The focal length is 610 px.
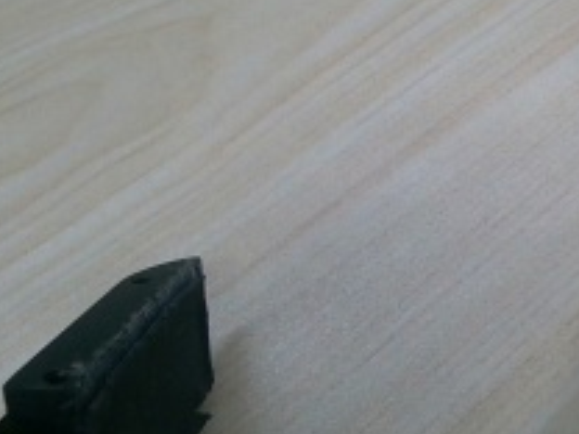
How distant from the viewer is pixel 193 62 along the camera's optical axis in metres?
0.150

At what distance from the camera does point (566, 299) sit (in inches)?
4.15

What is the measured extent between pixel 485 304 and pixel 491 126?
0.043 m

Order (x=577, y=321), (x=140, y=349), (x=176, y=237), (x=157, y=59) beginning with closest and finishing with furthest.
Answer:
(x=140, y=349)
(x=577, y=321)
(x=176, y=237)
(x=157, y=59)

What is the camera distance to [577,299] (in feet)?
0.345

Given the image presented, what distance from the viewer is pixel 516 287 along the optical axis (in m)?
0.108

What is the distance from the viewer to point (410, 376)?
0.103m

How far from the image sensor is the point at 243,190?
129 mm

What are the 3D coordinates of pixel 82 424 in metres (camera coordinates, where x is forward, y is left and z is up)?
(0.063, 0.020, -0.021)

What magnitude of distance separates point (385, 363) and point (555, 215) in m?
0.046

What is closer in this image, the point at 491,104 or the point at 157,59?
the point at 491,104

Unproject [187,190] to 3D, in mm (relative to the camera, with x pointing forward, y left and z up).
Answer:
(131, 20, 5)

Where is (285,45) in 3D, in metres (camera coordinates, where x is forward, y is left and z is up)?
(0.150, 0.000, 0.041)

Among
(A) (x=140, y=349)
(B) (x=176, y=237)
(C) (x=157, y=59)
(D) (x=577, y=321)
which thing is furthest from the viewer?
(C) (x=157, y=59)

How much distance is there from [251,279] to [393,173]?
3.7cm

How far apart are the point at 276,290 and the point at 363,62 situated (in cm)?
6.1

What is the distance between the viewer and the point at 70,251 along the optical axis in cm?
12.7

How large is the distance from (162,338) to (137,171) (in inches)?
2.48

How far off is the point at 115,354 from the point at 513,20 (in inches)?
4.83

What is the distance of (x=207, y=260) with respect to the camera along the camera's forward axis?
0.400ft

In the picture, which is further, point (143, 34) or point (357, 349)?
point (143, 34)

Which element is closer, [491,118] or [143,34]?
[491,118]

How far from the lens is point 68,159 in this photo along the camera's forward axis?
0.458 feet
